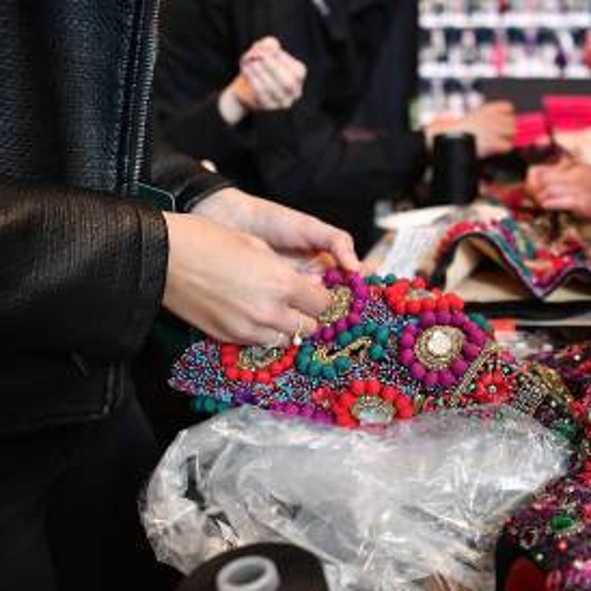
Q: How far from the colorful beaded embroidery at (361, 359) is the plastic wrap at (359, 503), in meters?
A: approximately 0.12 meters
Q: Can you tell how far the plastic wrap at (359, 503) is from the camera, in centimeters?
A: approximately 102 centimeters
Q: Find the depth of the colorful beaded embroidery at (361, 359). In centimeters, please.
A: approximately 106 centimeters
